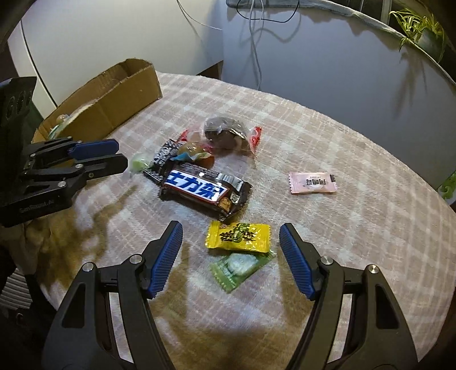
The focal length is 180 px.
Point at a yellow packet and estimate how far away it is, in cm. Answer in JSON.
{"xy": [235, 236], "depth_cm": 12.6}
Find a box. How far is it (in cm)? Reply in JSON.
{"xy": [128, 86], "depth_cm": 19.7}
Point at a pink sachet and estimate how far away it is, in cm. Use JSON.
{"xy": [303, 183], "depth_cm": 15.4}
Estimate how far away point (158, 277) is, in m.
0.070
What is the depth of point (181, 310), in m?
0.104
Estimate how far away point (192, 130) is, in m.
0.205
